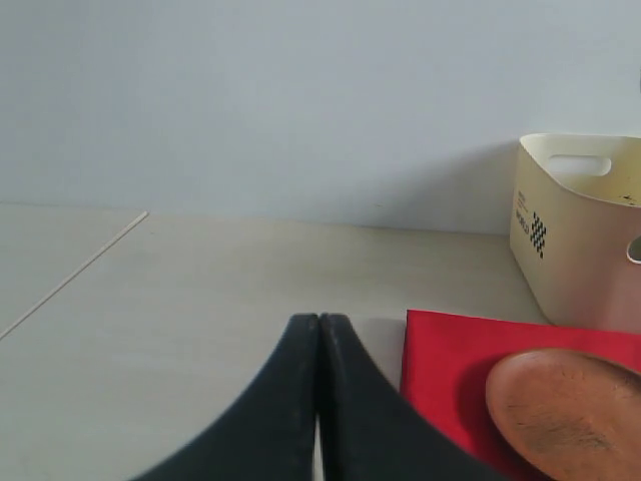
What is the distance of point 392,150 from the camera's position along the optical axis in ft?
2.176

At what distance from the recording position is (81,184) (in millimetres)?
749

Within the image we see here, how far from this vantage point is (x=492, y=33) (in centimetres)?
58.5

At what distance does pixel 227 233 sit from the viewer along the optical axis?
68.7 centimetres

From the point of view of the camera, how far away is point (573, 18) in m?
0.565

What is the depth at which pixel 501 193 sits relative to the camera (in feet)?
2.182

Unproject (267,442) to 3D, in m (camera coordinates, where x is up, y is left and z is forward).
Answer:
(-0.030, 0.007, 0.066)

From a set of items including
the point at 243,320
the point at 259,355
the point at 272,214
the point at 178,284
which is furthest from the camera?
the point at 272,214

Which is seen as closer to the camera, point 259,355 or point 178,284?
point 259,355

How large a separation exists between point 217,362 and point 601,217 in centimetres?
35.9

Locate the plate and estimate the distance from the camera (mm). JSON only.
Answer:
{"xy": [571, 406], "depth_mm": 383}

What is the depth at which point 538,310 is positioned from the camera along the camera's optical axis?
52.5 cm

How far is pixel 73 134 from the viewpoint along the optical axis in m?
0.718

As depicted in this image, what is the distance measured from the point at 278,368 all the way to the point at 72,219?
725 millimetres

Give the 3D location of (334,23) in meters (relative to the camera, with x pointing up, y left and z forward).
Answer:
(0.239, -0.019, 0.608)

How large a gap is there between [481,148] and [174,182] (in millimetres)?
433

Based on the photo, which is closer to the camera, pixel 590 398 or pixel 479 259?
pixel 590 398

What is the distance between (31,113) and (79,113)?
7.3 cm
